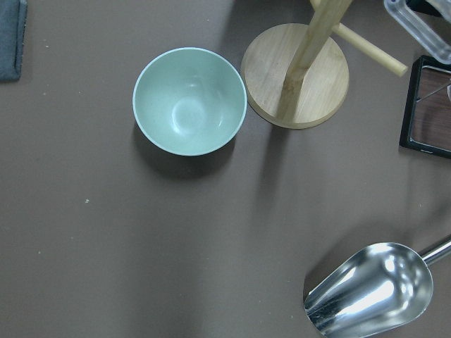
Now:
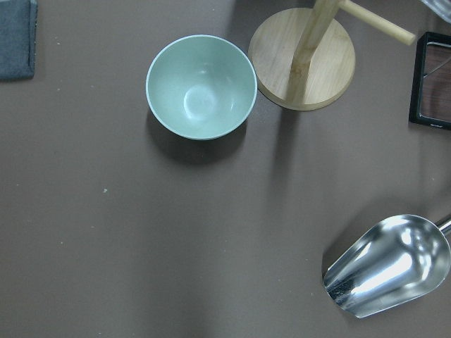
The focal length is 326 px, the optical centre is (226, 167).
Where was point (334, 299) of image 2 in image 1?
[314, 323]
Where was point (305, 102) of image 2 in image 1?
[296, 120]
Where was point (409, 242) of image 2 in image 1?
[392, 269]
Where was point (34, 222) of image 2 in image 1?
[12, 230]
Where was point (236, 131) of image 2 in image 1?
[224, 148]
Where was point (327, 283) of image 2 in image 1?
[308, 306]
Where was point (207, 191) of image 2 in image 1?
[191, 206]
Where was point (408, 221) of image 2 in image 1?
[392, 248]
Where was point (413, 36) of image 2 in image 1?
[405, 67]
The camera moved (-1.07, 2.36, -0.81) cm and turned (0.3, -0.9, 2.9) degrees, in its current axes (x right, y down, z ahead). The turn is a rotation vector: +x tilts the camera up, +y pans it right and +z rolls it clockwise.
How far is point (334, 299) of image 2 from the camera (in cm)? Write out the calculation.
In image 1: (314, 323)
Lens distortion: small
Corrected for the turn = (314, 323) rotated by (-0.3, 0.9, -2.9) degrees = (328, 321)
Parallax in y = 321 - 299 = 22 px
Pixels from centre = 321 - 167 = 154 px
Depth = (focal length * move down - pixels from centre * move ahead) / parallax = (326 * 2.36 - 154 * (-0.81)) / 22 = (769.36 - (-124.74)) / 22 = 894.1 / 22 = 40.6 cm
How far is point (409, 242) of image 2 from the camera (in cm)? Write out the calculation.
In image 1: (392, 269)
Lens distortion: small
Corrected for the turn = (392, 269) rotated by (-0.3, 0.9, -2.9) degrees = (404, 263)
Parallax in y = 263 - 242 = 21 px
Pixels from centre = 263 - 167 = 96 px
Depth = (focal length * move down - pixels from centre * move ahead) / parallax = (326 * 2.36 - 96 * (-0.81)) / 21 = (769.36 - (-77.76)) / 21 = 847.12 / 21 = 40.3 cm
